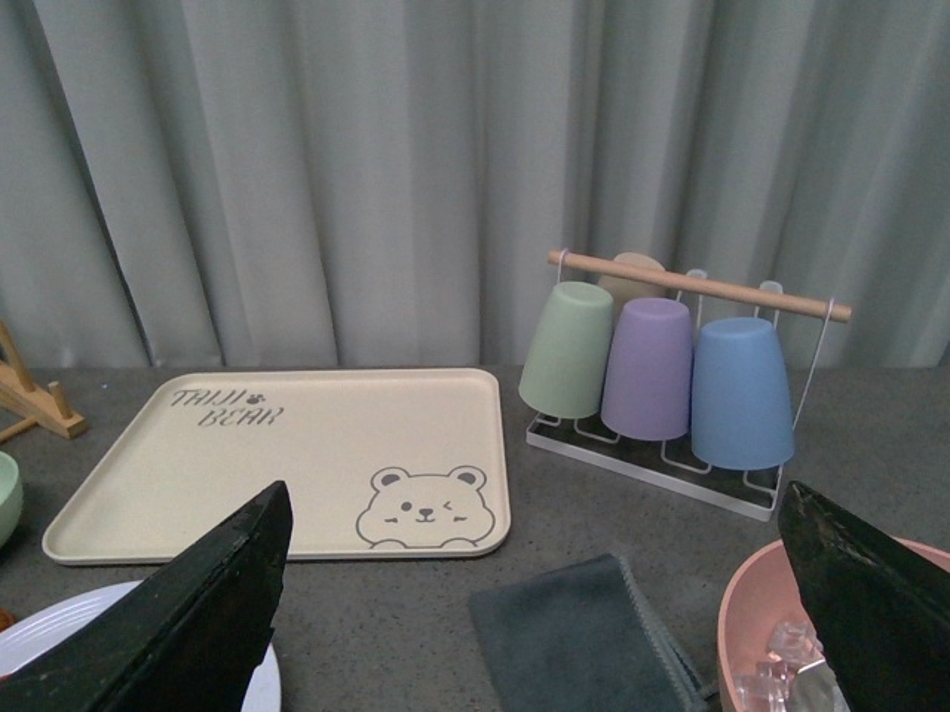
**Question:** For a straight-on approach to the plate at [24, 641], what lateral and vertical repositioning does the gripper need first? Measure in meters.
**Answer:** 0.298 left / 0.274 down

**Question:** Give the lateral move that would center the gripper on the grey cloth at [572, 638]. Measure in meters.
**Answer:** 0.056 right

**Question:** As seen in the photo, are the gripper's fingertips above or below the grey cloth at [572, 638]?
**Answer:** above

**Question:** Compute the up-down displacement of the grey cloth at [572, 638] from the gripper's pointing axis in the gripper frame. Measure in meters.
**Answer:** 0.287 down

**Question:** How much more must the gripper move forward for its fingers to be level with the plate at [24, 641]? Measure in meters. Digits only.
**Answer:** 0.160

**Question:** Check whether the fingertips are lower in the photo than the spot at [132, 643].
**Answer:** no

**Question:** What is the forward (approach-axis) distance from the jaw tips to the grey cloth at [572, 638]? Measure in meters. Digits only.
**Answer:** 0.173

